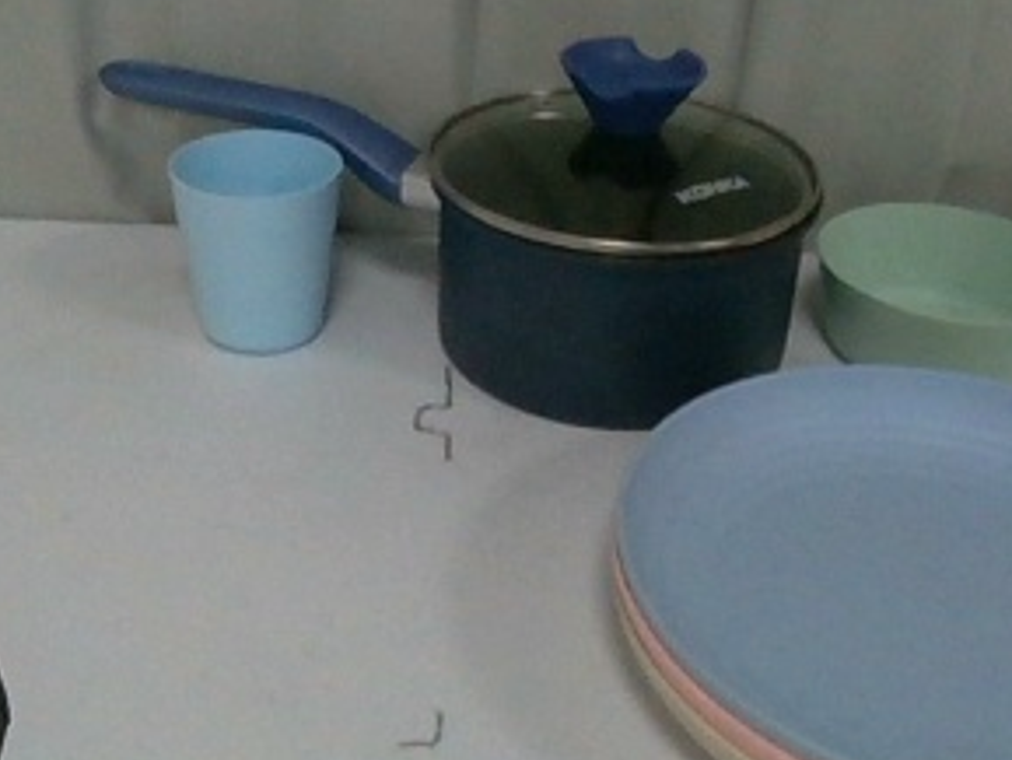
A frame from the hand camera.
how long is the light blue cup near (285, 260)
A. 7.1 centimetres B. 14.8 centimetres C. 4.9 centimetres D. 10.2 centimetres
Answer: D. 10.2 centimetres
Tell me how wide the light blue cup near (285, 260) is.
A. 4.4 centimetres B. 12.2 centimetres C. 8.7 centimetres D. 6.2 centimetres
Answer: D. 6.2 centimetres
